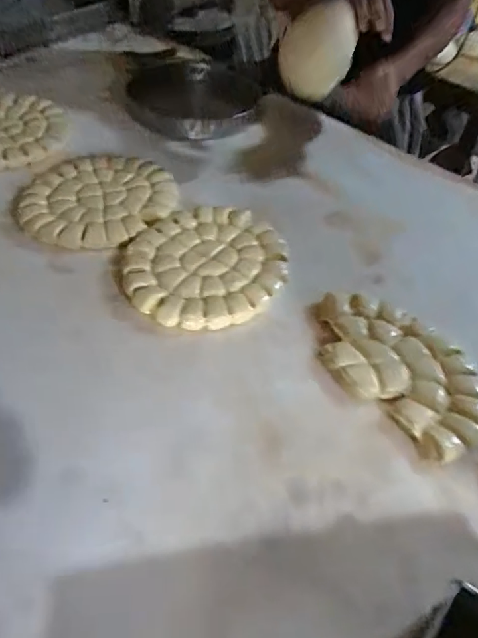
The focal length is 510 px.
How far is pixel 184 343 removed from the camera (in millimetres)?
720

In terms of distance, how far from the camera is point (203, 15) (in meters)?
1.790

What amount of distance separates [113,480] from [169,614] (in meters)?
0.153

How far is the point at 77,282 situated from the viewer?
0.813m

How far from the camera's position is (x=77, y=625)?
49.5 centimetres

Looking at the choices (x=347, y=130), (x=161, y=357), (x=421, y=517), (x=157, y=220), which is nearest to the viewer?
(x=421, y=517)

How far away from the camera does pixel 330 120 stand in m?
1.219

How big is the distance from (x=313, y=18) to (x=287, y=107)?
20.4 centimetres

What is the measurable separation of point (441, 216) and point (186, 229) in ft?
1.571

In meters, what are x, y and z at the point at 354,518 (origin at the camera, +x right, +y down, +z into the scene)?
(0.129, 0.224, 0.575)

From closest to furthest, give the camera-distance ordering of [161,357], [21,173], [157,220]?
[161,357], [157,220], [21,173]

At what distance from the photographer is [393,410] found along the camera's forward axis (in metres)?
0.660

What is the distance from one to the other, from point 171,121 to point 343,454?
0.864 meters

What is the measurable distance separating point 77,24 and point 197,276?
1.208 m

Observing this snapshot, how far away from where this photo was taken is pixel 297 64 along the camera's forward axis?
3.577ft

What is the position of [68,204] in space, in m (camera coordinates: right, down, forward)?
(-0.308, -0.207, 0.923)

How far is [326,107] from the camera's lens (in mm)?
1178

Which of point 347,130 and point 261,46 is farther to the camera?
point 261,46

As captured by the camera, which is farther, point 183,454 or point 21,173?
point 21,173

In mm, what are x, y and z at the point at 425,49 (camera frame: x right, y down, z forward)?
(382, -550, 1046)

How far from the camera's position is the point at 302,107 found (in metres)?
1.199

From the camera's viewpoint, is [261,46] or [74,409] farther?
[261,46]

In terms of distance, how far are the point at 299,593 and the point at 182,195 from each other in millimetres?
725
